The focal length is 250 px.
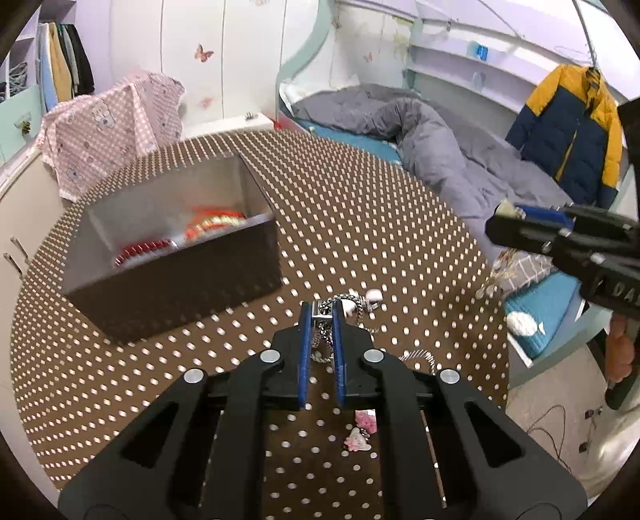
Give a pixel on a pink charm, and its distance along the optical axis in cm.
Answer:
[357, 436], 10.3 cm

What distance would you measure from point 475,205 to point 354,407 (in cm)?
68.0

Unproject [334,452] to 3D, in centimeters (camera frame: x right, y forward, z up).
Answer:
(0.7, 10.0, -11.1)

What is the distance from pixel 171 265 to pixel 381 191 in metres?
0.24

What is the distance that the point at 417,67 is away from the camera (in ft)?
5.08

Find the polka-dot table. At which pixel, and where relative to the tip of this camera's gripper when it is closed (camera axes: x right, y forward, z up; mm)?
(360, 224), offset (37, 99, 57)

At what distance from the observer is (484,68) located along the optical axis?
3.366 ft

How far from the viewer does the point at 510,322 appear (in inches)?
17.57

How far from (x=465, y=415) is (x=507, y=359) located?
145mm

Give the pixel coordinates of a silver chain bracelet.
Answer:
(340, 299)

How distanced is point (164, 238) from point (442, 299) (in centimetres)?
24.3

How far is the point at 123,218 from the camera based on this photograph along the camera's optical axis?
15.5 cm

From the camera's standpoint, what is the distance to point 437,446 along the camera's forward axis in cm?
4.8

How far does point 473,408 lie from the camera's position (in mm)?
49

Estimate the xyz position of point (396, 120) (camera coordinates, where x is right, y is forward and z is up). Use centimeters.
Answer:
(34.6, 100.2, 59.0)

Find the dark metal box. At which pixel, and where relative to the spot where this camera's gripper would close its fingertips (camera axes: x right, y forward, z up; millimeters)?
[168, 248], offset (-75, -25, 35)

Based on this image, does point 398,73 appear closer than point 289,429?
No

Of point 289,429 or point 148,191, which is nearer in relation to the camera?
point 289,429

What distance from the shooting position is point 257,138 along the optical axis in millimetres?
356

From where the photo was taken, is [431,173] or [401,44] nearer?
[431,173]

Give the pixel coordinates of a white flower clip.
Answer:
[374, 295]

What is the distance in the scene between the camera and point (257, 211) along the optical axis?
170mm
